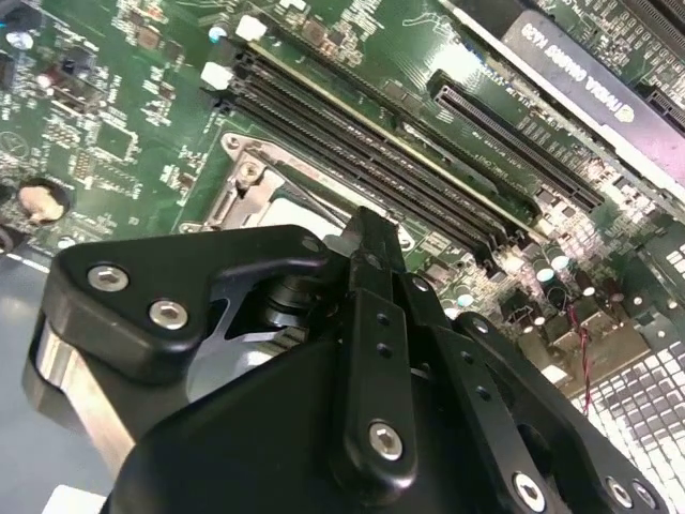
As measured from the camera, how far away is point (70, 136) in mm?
190

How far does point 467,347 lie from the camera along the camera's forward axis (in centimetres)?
9.6

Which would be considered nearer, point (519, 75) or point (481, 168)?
point (519, 75)

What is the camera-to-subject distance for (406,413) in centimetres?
7.0

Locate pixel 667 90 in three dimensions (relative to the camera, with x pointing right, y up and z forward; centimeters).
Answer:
(12.7, 6.4, 16.3)

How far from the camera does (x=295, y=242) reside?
0.357ft

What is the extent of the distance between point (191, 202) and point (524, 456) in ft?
0.60

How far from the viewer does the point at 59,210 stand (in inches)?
8.16

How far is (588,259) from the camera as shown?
21.4cm

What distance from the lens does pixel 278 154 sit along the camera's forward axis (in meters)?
0.19

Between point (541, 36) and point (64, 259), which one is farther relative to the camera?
point (541, 36)

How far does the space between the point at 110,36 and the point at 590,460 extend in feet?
0.67

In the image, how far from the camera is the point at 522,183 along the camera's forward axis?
19.1 centimetres

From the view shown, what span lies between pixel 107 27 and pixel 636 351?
27.4cm

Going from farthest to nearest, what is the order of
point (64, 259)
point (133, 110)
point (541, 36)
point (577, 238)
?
1. point (577, 238)
2. point (133, 110)
3. point (541, 36)
4. point (64, 259)

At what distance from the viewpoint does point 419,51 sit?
0.16 metres

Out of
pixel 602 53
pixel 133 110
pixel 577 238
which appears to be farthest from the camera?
pixel 577 238

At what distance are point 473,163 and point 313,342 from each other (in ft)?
0.43

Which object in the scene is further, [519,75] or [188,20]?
[188,20]

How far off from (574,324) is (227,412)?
0.696ft

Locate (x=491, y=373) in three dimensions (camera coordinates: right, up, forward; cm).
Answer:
(3.8, -3.0, 10.5)

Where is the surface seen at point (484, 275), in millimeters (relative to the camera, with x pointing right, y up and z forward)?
(76, -11, 224)

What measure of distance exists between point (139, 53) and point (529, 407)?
0.18 metres
